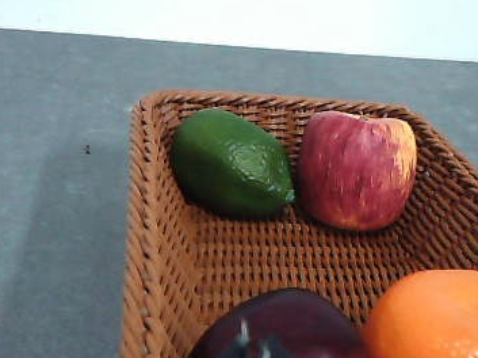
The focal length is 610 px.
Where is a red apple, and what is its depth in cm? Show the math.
Position in the image: (358, 160)
Endpoints: (297, 165), (414, 179)
Span in the image = √((414 − 297)² + (179 − 165)²) = 118 px
True span ≈ 6.8 cm
Distance from the camera = focal length × true span / span in the image = 610 × 6.8 / 118 = 35.2 cm
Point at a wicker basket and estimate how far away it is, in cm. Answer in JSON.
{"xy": [195, 263], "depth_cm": 33.4}
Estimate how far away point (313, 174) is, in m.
0.354
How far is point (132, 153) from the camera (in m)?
0.325
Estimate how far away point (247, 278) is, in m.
0.328
